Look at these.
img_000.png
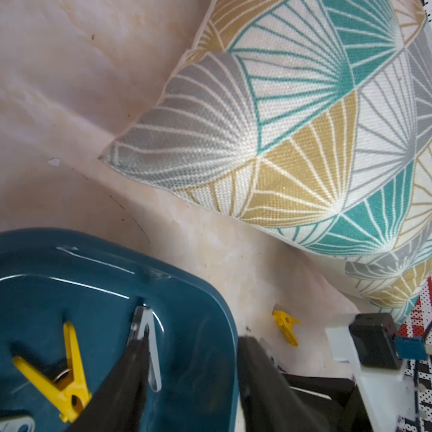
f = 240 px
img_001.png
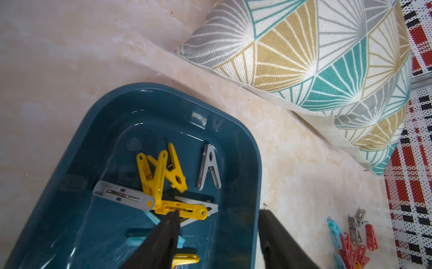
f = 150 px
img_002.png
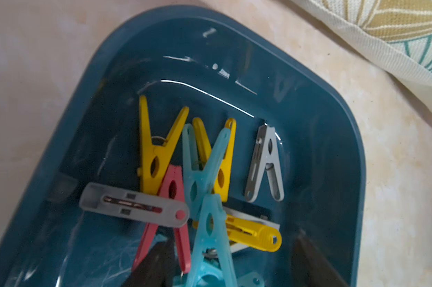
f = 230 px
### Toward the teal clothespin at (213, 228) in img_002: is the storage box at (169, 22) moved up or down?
down

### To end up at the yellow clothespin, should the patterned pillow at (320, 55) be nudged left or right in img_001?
left

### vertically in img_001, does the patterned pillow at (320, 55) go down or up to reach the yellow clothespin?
down

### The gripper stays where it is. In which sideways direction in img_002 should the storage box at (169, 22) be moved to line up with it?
right

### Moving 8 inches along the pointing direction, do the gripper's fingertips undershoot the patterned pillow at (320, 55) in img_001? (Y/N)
N

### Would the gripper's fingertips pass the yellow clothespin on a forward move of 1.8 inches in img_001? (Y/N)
N

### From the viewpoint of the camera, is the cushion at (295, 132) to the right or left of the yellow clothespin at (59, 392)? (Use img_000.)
right

